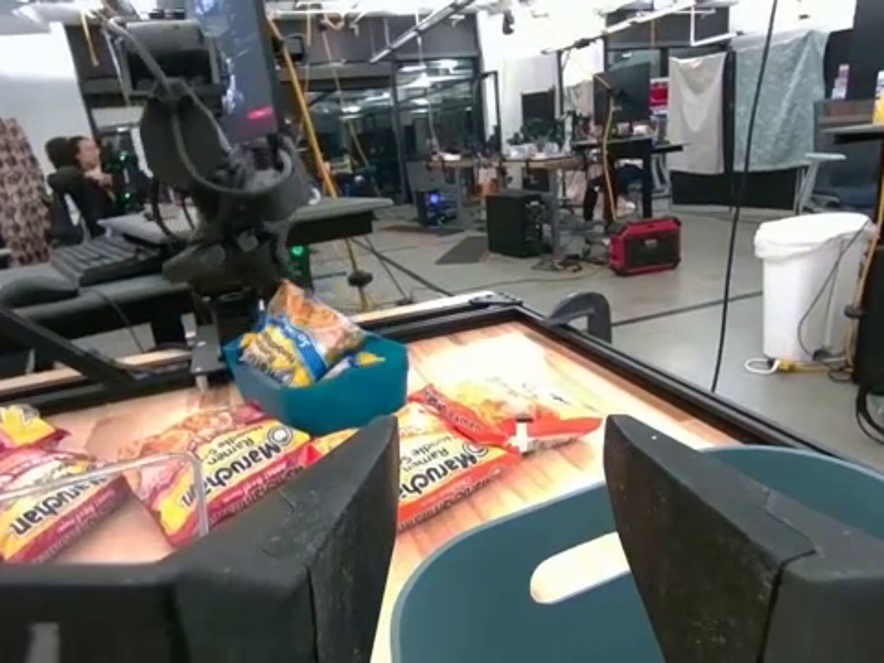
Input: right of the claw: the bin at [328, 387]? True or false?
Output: false
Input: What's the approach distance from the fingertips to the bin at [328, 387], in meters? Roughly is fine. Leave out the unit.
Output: 0.37
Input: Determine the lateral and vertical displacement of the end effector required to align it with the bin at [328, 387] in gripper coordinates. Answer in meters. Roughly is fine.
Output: left by 0.12, then down by 0.17
